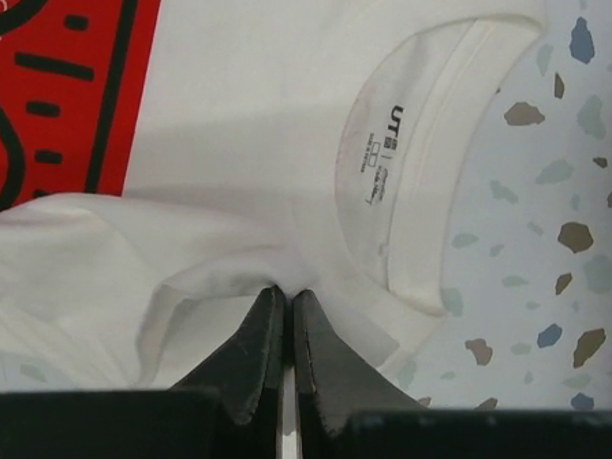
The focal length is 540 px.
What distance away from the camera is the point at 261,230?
10.29 inches

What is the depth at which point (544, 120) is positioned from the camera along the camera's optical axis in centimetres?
27.5

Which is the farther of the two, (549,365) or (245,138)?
(549,365)

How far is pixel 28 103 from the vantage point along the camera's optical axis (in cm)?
24.2

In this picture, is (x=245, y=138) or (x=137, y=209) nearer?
(x=137, y=209)

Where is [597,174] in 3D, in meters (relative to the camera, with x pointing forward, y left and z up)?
(0.285, -0.154, 0.029)

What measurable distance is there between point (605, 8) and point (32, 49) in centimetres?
27.2

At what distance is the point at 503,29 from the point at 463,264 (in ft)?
0.39

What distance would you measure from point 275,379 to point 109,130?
0.20 m

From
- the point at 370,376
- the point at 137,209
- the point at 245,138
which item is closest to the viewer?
the point at 370,376

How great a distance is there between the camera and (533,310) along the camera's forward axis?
299 millimetres

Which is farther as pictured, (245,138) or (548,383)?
(548,383)

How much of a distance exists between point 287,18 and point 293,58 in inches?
0.69

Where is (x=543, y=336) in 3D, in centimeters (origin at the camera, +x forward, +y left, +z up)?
(30.4, -13.4, -6.1)

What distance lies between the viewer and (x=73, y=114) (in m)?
0.25

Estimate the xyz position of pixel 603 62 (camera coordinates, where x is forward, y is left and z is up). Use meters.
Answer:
(0.271, -0.149, 0.084)

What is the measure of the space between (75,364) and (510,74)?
254 mm

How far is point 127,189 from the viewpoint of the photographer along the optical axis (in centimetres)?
25.6

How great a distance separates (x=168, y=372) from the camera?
25.1 cm

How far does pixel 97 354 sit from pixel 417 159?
0.18 metres

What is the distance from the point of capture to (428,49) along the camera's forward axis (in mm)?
259

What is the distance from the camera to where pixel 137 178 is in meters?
0.26

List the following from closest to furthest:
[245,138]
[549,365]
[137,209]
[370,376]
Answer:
[370,376]
[137,209]
[245,138]
[549,365]
